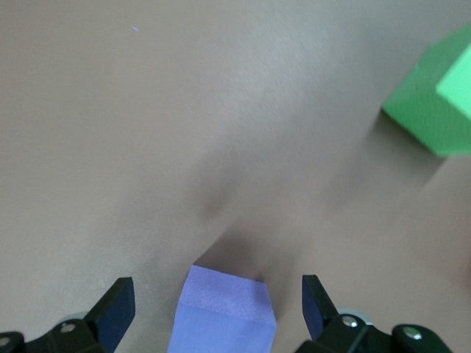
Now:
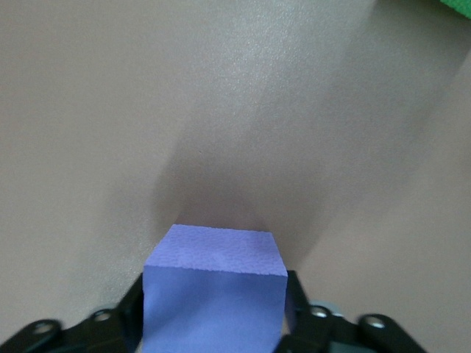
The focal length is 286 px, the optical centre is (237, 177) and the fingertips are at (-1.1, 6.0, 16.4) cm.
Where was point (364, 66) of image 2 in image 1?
[356, 173]
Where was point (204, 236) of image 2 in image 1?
[216, 280]
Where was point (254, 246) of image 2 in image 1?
[253, 296]
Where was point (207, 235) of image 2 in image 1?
[218, 280]
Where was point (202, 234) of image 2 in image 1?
[215, 279]
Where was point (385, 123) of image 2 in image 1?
[364, 216]
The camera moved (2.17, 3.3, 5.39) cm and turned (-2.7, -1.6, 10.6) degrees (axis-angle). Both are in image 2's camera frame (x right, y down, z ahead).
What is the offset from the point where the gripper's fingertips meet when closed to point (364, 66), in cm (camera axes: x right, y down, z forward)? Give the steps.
Match in image 1: (356, 173)
Lens distortion: small
With the camera's turn undone = (356, 173) rotated by (2.7, 1.6, -10.6) degrees = (362, 137)
Shift in y = 137 - 66 = 71 px
Pixels from centre = 137 - 177 = -40 px
Depth = (focal length · move down - pixels from centre · move ahead) / shift = (286 · 3.3 - (-40) · 5.39) / 71 = (943.8 - (-215.6)) / 71 = 1159.4 / 71 = 16.3 cm
Right of the camera = (x - centre x) · depth / focal length = (364 - 237) · 16.3 / 286 = 7.2 cm
Down from the camera = (y - centre y) · depth / focal length = (66 - 177) · 16.3 / 286 = -6.3 cm
Offset = (right, down, depth) - fingertips = (7.2, -6.3, 16.3) - (-1.1, 6.0, 16.4) = (8.3, -12.3, -0.1) cm
Would closing now pinch that exact spot? no
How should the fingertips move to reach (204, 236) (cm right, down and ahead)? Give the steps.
Match in image 1: (216, 280)
Lens distortion: small
With the camera's turn undone = (216, 280) rotated by (2.7, 1.6, -10.6) degrees = (242, 266)
Shift in x = 242 - 204 = 38 px
Pixels from centre = 242 - 237 = 5 px
Depth = (focal length · move right - pixels from centre · move ahead) / shift = (286 · 2.17 - 5 · 5.39) / 38 = (620.62 - 26.95) / 38 = 593.67 / 38 = 15.6 cm
Right of the camera = (x - centre x) · depth / focal length = (204 - 237) · 15.6 / 286 = -1.8 cm
Down from the camera = (y - centre y) · depth / focal length = (236 - 177) · 15.6 / 286 = 3.2 cm
Offset = (right, down, depth) - fingertips = (-1.8, 3.2, 15.6) - (-1.1, 6.0, 16.4) = (-0.7, -2.8, -0.8) cm
Would closing now pinch that exact spot? no
